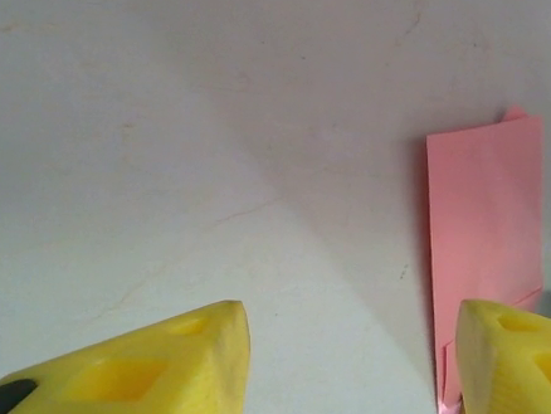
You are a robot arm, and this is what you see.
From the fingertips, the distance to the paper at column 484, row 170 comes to 18.8 centimeters.
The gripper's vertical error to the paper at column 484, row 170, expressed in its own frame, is 5.7 centimeters down.
